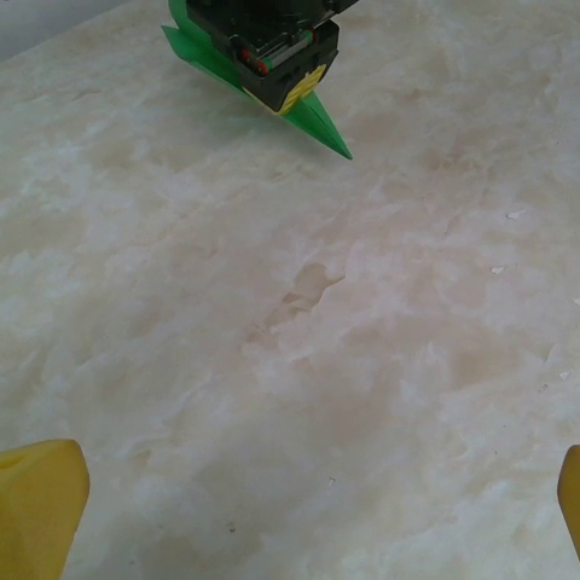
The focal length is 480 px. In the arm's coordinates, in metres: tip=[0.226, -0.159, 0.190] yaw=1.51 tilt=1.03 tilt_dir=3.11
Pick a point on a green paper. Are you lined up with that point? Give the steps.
Green paper: at (190, 41)
Going straight down, the gripper lands at: (334, 549)
Error right in the picture ≈ -0.104 m
Error up in the picture ≈ 0.327 m
Picture right, in the arm's axes = (cos(yaw), sin(yaw)) = (cos(1.51), sin(1.51)) = (0.061, 0.998)
Picture up, in the arm's axes = (-sin(yaw), cos(yaw)) = (-0.998, 0.061)
Move = error right × picture right + error up × picture up = -0.104 × (0.061, 0.998) + 0.327 × (-0.998, 0.061) = (-0.333, -0.084) m
Target = tip + move = (0.226, -0.159) + (-0.333, -0.084) = (-0.107, -0.243) m
Length of the move = √((-0.333)² + (-0.084)²) = 0.343 m
Lined up (within 0.02 m)? 0.343 ≥ 0.02, so no
